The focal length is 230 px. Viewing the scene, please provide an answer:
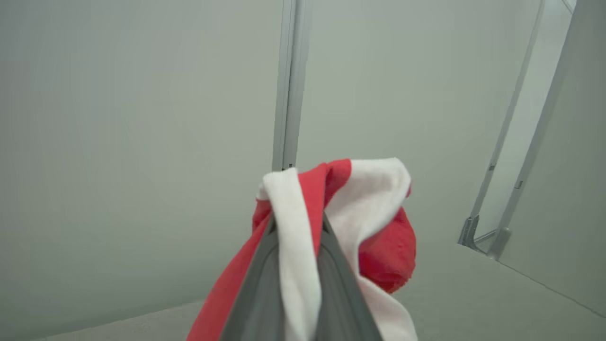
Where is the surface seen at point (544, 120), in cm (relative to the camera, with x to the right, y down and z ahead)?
(92.9, -23.7, 85.4)

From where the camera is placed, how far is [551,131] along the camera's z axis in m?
0.830

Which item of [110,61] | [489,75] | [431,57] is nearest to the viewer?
[110,61]

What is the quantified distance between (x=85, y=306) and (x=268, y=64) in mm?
650

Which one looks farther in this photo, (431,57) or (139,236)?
(431,57)

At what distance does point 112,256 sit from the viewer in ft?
1.549

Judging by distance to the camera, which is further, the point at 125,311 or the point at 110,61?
the point at 125,311

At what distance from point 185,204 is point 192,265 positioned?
0.163m

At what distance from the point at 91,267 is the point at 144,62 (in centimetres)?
42.0

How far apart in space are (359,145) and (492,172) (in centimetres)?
76.7

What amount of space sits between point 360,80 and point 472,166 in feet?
2.354

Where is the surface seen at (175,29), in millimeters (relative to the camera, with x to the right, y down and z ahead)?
(-231, -277, 412)

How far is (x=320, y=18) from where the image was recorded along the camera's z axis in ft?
1.732

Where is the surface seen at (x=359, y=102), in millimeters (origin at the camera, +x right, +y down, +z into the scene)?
(156, -219, 646)

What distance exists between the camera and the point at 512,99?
3.200 ft

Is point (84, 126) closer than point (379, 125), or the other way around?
point (84, 126)

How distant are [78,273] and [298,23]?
69.9 cm

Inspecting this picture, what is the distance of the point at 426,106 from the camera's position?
76.4 cm

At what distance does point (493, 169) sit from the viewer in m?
1.026

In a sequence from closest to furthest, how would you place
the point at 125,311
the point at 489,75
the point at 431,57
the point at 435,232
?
the point at 125,311 < the point at 431,57 < the point at 489,75 < the point at 435,232

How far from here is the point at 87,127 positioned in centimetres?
39.4

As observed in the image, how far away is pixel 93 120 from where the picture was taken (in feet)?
1.298

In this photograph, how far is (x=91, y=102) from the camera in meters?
0.386
